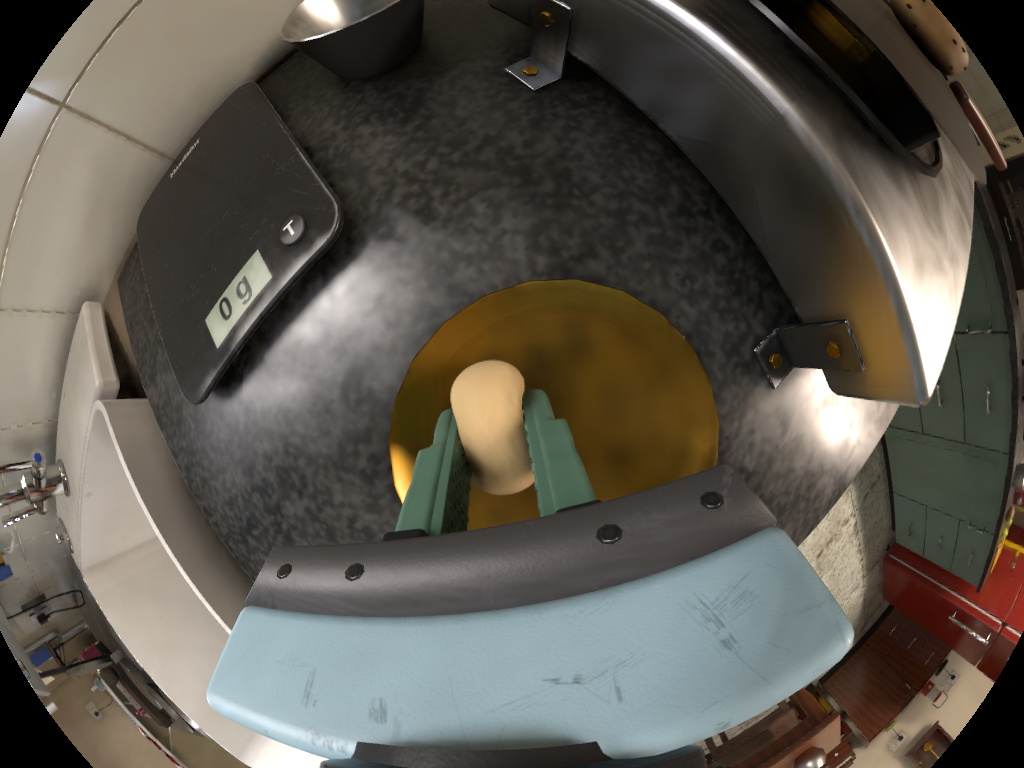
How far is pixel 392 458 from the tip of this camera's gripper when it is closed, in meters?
0.06

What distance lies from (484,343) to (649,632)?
5.63 inches

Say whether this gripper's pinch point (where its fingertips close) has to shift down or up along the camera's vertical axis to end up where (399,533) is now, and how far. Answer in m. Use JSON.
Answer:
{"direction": "down", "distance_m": 0.023}

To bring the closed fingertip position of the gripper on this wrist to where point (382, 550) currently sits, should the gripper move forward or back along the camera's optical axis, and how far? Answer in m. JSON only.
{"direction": "back", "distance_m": 0.090}

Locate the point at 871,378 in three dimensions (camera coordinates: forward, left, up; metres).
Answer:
(0.102, -0.177, 0.003)

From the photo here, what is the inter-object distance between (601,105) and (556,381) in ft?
0.56

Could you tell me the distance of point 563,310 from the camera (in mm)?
160

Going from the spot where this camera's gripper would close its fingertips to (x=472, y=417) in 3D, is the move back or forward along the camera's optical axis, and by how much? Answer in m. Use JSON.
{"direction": "back", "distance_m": 0.029}

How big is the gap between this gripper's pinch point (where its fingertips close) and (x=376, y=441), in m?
0.07

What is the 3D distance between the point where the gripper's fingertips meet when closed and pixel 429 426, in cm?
3.8

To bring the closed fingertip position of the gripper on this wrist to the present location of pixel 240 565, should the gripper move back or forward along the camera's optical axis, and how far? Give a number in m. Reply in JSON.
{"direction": "forward", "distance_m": 0.032}

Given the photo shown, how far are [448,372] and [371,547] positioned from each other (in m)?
0.11

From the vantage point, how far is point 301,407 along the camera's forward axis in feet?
0.56

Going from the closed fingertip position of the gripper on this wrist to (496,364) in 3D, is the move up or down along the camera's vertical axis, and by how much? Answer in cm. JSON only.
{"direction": "up", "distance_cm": 2.3}

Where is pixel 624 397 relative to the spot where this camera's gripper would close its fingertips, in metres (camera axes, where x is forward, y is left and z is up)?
(0.013, -0.063, 0.009)

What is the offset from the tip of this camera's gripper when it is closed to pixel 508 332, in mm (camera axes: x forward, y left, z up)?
(12, -5, 40)

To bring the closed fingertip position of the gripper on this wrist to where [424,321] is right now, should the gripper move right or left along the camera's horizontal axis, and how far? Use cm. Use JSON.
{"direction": "left", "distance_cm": 3.7}

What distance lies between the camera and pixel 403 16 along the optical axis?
0.11m

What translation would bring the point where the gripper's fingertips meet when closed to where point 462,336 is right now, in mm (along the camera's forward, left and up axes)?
(8, 16, 38)

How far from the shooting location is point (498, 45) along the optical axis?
0.15 meters
